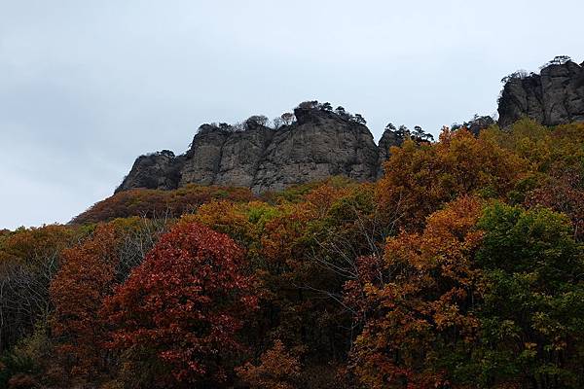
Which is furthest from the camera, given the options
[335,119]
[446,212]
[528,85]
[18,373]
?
[335,119]

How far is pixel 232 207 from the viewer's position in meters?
29.5

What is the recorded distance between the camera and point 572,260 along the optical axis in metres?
12.5

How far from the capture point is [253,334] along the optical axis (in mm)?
20781

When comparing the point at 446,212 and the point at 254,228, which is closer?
the point at 446,212

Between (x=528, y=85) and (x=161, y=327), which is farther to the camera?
(x=528, y=85)

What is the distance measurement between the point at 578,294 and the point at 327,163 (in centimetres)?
5911

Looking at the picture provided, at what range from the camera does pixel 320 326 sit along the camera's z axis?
19938 mm

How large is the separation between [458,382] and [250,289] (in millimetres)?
8417

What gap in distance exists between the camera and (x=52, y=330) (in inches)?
922

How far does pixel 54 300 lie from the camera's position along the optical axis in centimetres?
2169

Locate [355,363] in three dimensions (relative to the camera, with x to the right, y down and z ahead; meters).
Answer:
(1.79, 4.75, 14.75)

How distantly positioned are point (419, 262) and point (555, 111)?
53606 millimetres

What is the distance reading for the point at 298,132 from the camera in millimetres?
75000

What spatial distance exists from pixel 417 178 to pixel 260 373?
9.17 meters

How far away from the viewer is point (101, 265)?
73.7ft

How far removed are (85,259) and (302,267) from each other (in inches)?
372

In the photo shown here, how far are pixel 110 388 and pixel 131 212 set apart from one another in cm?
4092

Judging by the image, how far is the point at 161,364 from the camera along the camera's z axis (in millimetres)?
17469

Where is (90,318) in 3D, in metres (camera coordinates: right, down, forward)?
(-8.11, 4.98, 21.05)

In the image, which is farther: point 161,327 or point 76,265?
point 76,265

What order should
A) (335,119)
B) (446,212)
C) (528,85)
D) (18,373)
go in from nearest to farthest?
1. (446,212)
2. (18,373)
3. (528,85)
4. (335,119)

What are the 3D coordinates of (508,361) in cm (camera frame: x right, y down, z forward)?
(497, 383, 1204)
